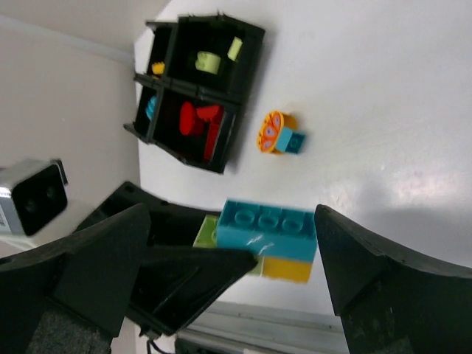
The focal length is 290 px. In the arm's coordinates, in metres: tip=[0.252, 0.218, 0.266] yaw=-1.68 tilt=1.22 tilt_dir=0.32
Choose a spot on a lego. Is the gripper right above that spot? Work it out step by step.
Lego: pixel (271, 231)
Going straight down, the gripper lands at: (312, 213)
Gap right in the picture ≈ -0.011 m
Gap up in the picture ≈ -0.011 m
Picture right, in the arm's axes = (cos(yaw), sin(yaw)) = (cos(-1.68), sin(-1.68)) = (-0.109, -0.994)
Picture up, in the arm's axes = (-sin(yaw), cos(yaw)) = (0.994, -0.109)
Move = gap right * picture right + gap up * picture up = -0.011 * (-0.109, -0.994) + (-0.011) * (0.994, -0.109) = (-0.010, 0.012) m
New position = tip + move = (0.252, 0.218) + (-0.010, 0.012) = (0.242, 0.230) m
Distance to move = sqrt((-0.010)^2 + 0.012^2) = 0.016 m
Lined up (within 0.02 m)? 0.016 < 0.02, so yes
